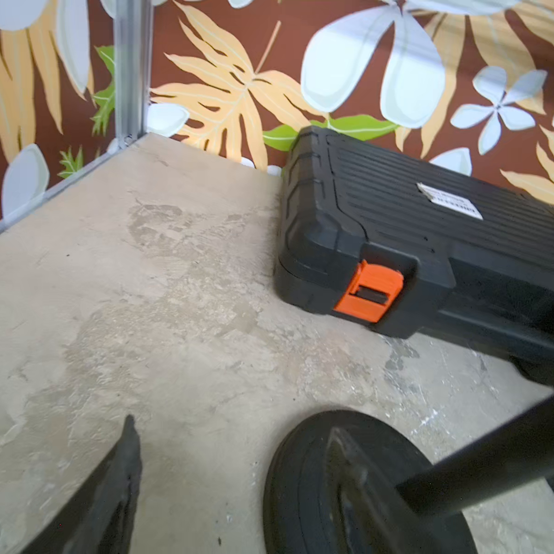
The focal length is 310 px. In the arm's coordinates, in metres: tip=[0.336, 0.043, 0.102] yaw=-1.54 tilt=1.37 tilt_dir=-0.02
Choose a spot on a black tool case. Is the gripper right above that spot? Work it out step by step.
Black tool case: pixel (514, 285)
Going straight down, the gripper lands at: (195, 534)
Offset right in the image ~ 0.248 m
Offset up in the image ~ 0.156 m
Image right, in the arm's axes = (cos(yaw), sin(yaw)) = (cos(-1.54), sin(-1.54)) = (0.031, -1.000)
Image up, in the arm's axes = (-sin(yaw), cos(yaw)) = (1.000, 0.031)
Move = offset right * image right + offset up * image up = 0.248 * (0.031, -1.000) + 0.156 * (1.000, 0.031) = (0.164, -0.243) m
Target = tip + move = (0.336, 0.043) + (0.164, -0.243) = (0.500, -0.200) m
Distance to move = sqrt(0.164**2 + (-0.243)**2) = 0.293 m
Lined up (within 0.02 m)? 0.293 >= 0.02, so no
